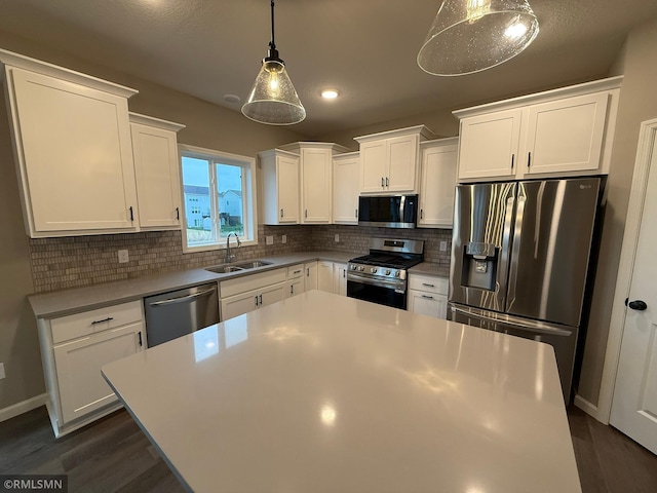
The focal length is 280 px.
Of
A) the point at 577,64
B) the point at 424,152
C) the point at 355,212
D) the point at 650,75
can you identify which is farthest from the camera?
the point at 355,212

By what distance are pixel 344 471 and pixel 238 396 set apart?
398 millimetres

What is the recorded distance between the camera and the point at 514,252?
2.08 metres

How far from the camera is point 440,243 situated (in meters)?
3.22

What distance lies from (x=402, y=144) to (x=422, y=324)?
2.25m

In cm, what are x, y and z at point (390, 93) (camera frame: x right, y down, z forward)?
(62, -152, 275)

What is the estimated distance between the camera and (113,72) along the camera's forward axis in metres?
2.29

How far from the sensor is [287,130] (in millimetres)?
3877

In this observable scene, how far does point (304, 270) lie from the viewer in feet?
11.4

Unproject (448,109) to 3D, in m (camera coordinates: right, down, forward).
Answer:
(1.34, -1.54, 3.10)

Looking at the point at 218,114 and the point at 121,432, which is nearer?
the point at 121,432

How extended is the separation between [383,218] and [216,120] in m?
2.16

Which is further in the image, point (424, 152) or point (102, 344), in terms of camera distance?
point (424, 152)

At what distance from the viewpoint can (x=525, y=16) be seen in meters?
0.99

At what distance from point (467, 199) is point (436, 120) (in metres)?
1.40

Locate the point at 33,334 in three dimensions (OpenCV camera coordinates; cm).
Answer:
(-221, 66, 207)

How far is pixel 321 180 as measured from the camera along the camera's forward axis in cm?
367

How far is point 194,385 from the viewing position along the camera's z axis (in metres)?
0.91

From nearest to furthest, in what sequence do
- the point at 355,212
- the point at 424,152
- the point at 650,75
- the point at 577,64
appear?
the point at 650,75 → the point at 577,64 → the point at 424,152 → the point at 355,212

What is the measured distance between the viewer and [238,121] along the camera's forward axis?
3.25 meters

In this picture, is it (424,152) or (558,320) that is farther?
(424,152)

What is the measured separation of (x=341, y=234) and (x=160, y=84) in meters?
2.68

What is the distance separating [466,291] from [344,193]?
1.94 meters
